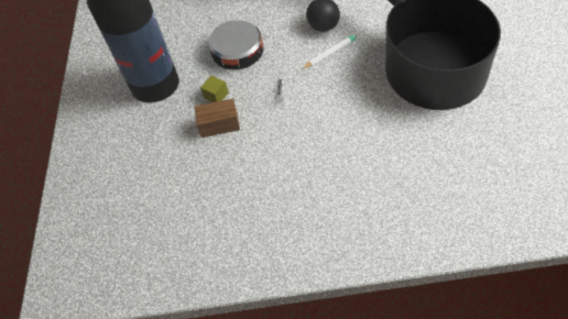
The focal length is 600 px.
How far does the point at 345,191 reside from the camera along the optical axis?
83.3 cm

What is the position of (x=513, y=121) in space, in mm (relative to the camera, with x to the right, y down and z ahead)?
(344, -56, 864)

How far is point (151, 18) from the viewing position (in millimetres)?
840

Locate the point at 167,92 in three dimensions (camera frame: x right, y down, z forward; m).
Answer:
(-0.177, -0.104, 0.948)

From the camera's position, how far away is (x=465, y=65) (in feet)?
3.04

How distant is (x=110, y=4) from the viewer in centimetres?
78.8

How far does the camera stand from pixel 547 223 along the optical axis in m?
0.77

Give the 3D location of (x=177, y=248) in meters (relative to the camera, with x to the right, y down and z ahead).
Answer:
(-0.136, 0.114, 0.818)

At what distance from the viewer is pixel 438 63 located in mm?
933

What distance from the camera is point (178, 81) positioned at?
0.97 m

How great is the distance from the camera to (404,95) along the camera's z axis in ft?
2.94

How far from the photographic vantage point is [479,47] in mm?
931

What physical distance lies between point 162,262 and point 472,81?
0.49 meters
